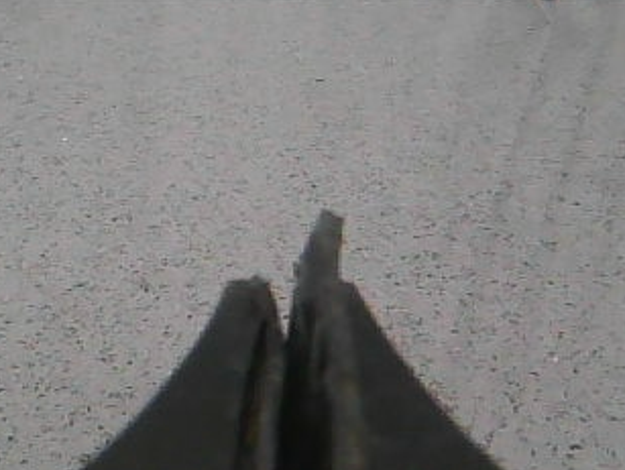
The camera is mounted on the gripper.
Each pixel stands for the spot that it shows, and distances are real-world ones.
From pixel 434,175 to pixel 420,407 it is 18.6 inches.
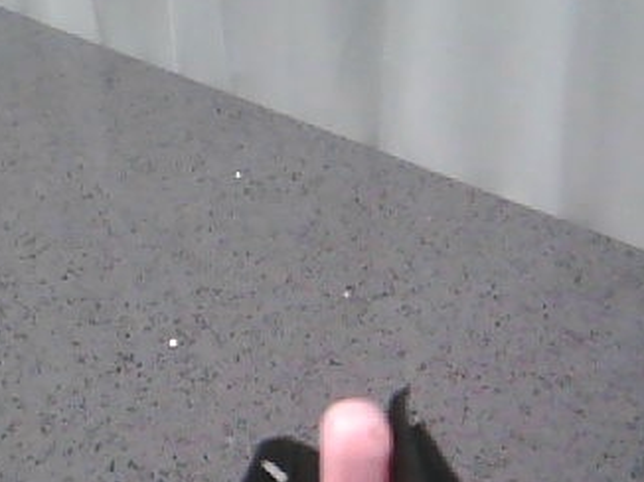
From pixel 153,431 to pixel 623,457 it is 8.2 inches.
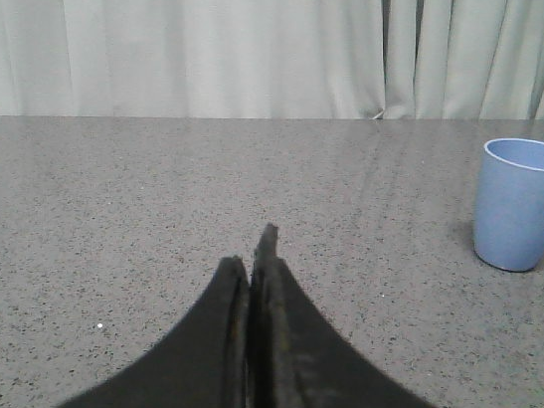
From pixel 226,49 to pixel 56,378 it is 23.5 inches.
